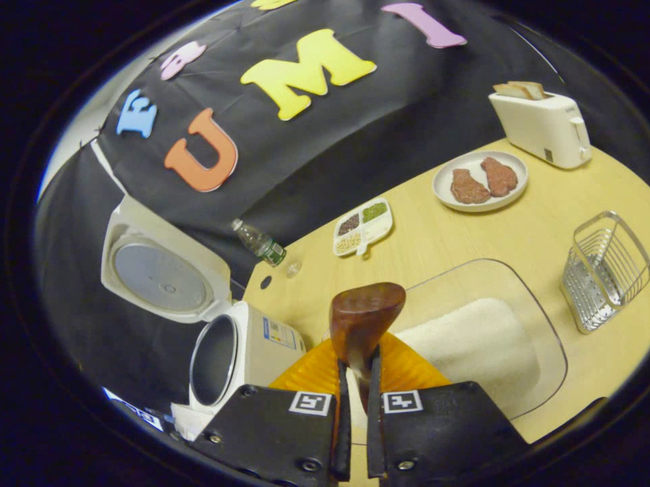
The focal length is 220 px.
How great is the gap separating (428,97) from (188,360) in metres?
1.654

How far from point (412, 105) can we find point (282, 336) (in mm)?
727

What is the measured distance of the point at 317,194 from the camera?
73.0cm

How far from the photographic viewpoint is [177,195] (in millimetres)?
713

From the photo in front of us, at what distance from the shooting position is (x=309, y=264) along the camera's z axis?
0.583 meters

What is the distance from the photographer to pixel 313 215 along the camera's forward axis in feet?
2.564

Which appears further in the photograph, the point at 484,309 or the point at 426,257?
the point at 426,257

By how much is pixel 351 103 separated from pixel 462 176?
41.0 cm

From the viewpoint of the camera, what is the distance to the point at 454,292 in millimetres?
254

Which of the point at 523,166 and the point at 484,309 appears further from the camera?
the point at 523,166

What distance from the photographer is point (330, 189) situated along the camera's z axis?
2.340 ft

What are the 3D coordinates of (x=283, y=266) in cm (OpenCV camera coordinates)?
(-11.2, 6.8, 57.6)

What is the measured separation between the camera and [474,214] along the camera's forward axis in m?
0.318

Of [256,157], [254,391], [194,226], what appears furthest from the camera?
[194,226]

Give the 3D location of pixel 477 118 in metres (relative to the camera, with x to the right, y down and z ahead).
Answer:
(0.463, -0.465, 0.455)

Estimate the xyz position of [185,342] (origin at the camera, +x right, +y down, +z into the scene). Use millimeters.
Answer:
(-805, 608, 907)

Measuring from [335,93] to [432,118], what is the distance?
0.310m

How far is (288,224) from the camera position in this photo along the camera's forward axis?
81.2 centimetres

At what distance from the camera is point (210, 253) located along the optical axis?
29.6 cm

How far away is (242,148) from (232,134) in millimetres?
74

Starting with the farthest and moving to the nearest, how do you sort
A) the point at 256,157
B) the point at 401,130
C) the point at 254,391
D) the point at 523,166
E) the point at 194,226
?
the point at 194,226 > the point at 256,157 > the point at 401,130 > the point at 523,166 > the point at 254,391

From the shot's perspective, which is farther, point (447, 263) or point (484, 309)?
point (447, 263)

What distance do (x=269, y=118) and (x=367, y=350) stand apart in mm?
741
